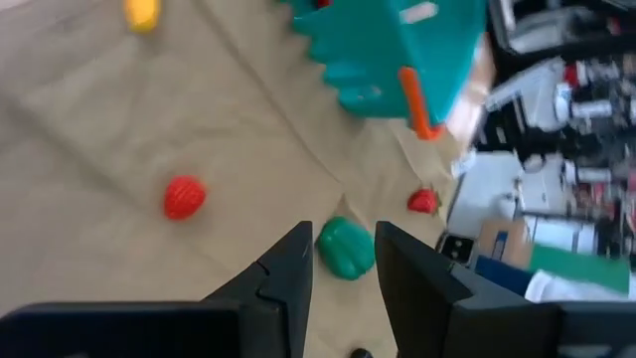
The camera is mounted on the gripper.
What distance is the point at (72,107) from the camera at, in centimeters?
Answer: 15.8
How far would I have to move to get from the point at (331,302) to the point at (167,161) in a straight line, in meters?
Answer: 0.198
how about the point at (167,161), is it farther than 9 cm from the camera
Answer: Yes.
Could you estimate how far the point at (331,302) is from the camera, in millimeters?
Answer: 304
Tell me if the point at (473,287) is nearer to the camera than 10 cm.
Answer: Yes.
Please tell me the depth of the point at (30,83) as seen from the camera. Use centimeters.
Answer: 14.6
